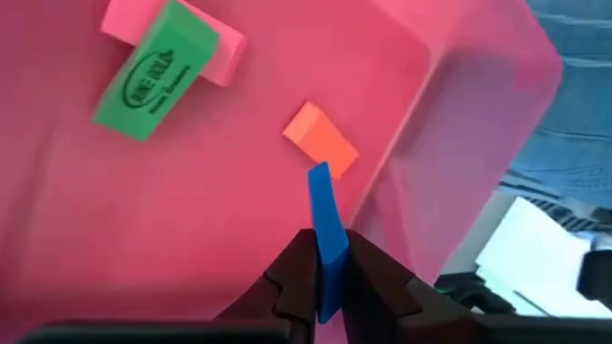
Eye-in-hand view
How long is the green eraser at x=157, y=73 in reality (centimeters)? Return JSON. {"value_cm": 5.0}
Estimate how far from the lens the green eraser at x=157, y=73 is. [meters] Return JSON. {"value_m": 0.125}
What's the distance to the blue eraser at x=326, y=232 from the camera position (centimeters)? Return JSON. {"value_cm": 9.3}
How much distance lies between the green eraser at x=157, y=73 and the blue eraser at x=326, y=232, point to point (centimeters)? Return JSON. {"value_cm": 8.1}
